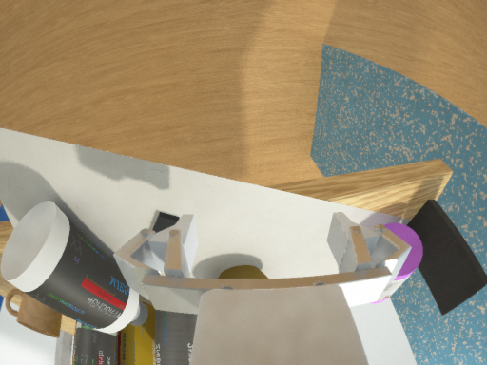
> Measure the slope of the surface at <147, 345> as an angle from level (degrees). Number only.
90
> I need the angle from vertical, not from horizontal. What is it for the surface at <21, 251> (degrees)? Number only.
0
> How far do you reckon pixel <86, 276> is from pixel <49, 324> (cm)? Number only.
25.2
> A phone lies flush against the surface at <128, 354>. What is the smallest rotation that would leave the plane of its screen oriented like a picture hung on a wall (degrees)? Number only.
0
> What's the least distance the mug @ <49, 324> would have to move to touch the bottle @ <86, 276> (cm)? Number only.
16.1
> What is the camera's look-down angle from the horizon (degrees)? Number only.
48
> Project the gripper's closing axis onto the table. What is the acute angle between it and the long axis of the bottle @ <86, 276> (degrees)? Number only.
79
